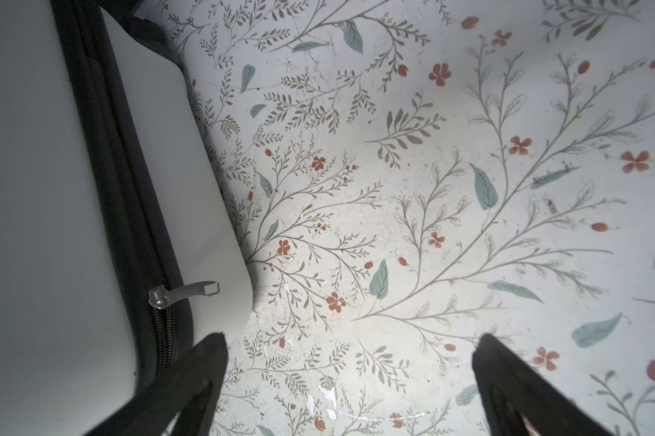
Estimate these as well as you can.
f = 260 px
Operator: Looking down the gripper's axis, how far ahead of the tips is the silver zipper slider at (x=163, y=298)? Reply in plain English.
Robot: Counting only the direction the gripper points, the silver zipper slider is ahead of the jaw tips by 7.0 cm.
Operator: What's the horizontal offset of the silver zipper slider from the tool tip in this view? Reply in plain English.
Robot: Measured left/right from the fingertips, the silver zipper slider sits 12.9 cm to the left.
